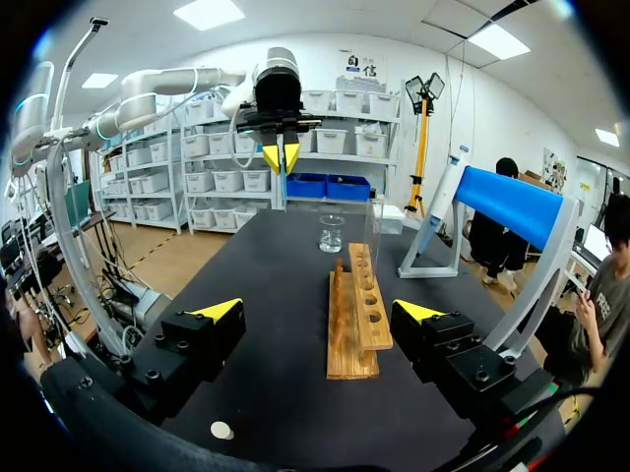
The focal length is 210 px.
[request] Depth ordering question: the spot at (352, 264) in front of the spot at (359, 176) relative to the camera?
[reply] Yes
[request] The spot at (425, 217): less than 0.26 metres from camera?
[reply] No
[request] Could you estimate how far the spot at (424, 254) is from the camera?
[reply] 0.54 metres
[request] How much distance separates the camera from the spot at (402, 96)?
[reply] 1.57 metres
